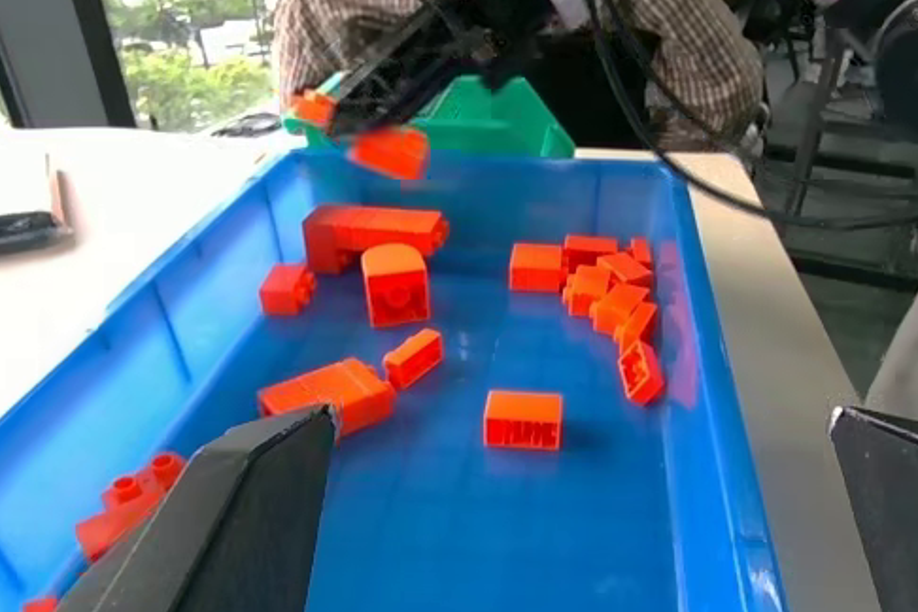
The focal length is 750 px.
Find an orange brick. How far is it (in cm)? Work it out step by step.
Position in the image: (524, 420)
Endpoints: (484, 417), (561, 423)
Size in the image = sqrt((561 - 484)^2 + (423 - 417)^2) = 77 px
Real size: about 3.0 cm
Distance from the camera = focal length * real size / size in the image = 750 * 3.0 / 77 = 29.2 cm
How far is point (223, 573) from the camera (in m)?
0.07
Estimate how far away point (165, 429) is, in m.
0.30
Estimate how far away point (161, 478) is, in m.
0.27
